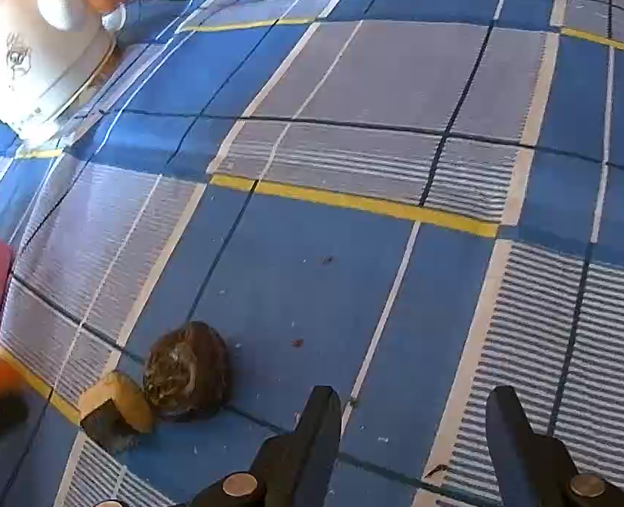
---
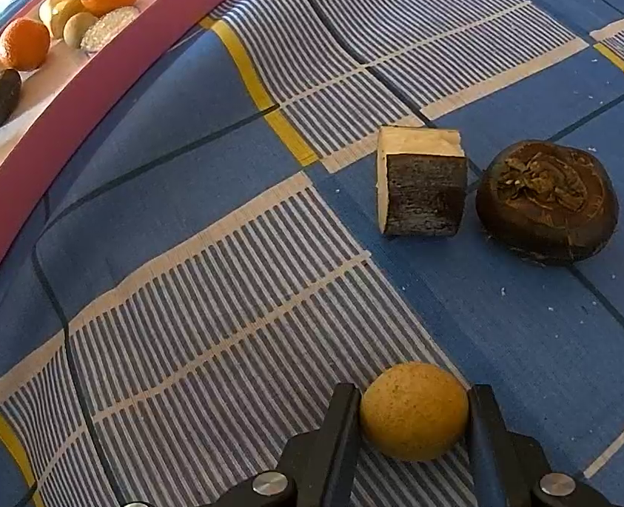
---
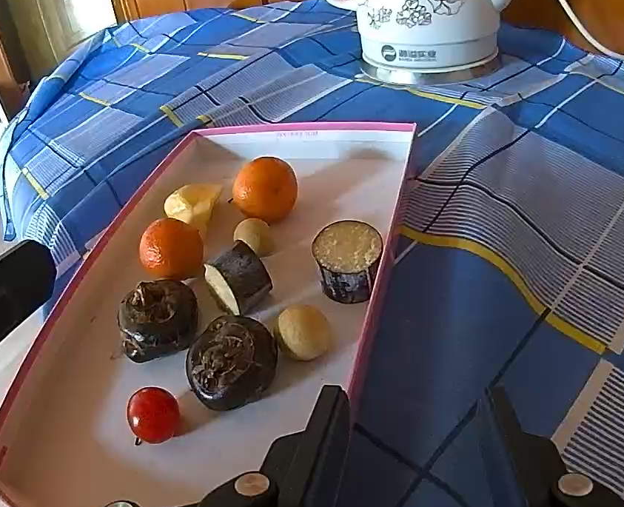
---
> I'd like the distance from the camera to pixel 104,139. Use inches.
Approximately 19.5 inches.
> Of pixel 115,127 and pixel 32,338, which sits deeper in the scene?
Pixel 115,127, I'd say.
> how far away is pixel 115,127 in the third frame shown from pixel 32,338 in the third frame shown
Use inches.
Somewhere around 12.4 inches.
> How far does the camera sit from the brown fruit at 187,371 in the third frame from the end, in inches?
Looks like 7.0 inches.
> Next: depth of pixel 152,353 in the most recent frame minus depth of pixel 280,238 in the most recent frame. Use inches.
-2.3 inches, approximately.
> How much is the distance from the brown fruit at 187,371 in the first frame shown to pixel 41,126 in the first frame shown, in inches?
approx 14.5 inches
